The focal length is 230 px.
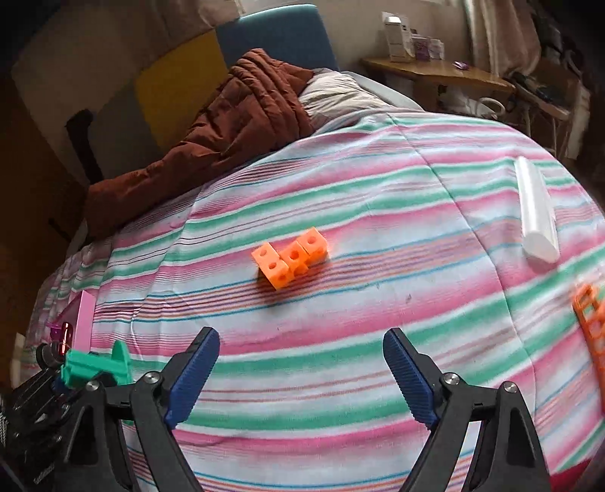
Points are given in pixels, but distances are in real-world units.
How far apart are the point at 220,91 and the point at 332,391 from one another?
578 mm

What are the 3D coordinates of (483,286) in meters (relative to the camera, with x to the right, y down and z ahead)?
(0.150, 0.018, 0.147)

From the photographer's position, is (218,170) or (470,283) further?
(218,170)

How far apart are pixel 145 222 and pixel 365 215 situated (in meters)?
0.356

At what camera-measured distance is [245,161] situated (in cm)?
33.6

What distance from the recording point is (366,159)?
0.887 ft

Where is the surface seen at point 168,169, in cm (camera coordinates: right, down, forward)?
(-21.5, -15.4, 31.0)

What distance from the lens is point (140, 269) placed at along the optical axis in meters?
0.273

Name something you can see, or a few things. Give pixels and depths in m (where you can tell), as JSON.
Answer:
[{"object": "orange rack", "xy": [590, 321]}, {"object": "orange linked cubes", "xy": [289, 259], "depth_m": 0.194}, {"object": "white tube", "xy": [537, 215]}]

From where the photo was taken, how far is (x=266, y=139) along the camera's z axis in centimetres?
32.9

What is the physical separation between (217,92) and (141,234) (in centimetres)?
37.0

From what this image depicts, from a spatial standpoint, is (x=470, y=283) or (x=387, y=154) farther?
(x=387, y=154)

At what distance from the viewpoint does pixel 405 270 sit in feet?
0.590

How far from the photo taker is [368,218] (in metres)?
0.218

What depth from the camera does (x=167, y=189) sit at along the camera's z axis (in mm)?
328

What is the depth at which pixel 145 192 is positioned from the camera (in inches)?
12.41

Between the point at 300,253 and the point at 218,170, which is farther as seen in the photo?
the point at 218,170

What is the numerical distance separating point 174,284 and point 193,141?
0.833 feet
